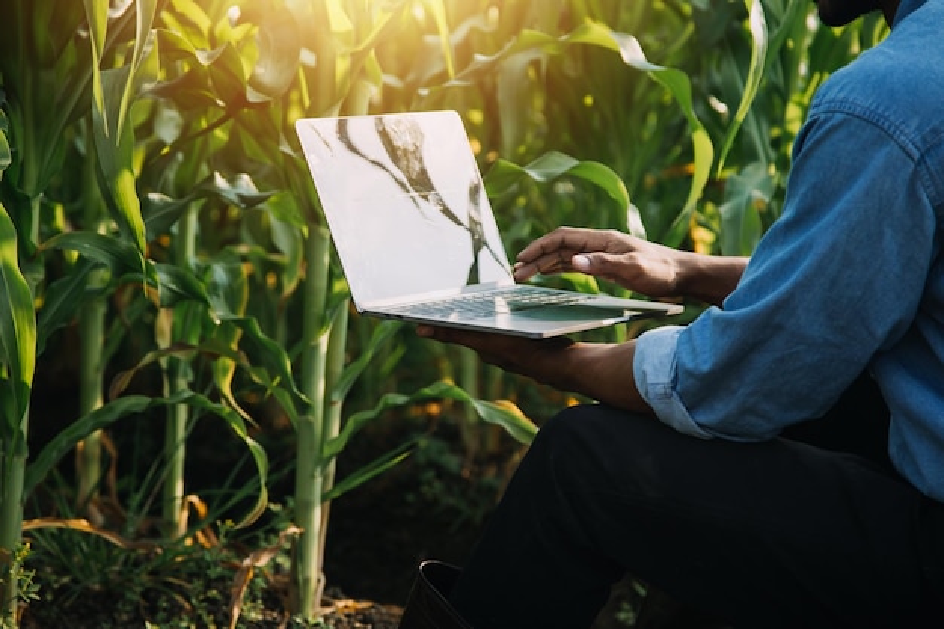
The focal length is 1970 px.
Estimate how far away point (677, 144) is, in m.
3.09
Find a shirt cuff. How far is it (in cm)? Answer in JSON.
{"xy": [662, 379], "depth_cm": 185.8}
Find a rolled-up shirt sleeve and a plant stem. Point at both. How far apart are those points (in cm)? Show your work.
Rolled-up shirt sleeve: at (803, 293), depth ~ 176.2 cm
Plant stem: at (311, 430), depth ~ 241.7 cm
Difference across the image ~ 51.8 cm
Depth difference = 241.7 - 176.2 = 65.5 cm
Straight-line distance = sqrt(difference across the image**2 + depth difference**2) = sqrt(51.8**2 + 65.5**2) = 83.5 cm
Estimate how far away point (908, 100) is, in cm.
172.1
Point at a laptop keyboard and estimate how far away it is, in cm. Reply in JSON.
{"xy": [490, 302], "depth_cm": 213.9}
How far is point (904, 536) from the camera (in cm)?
181.7
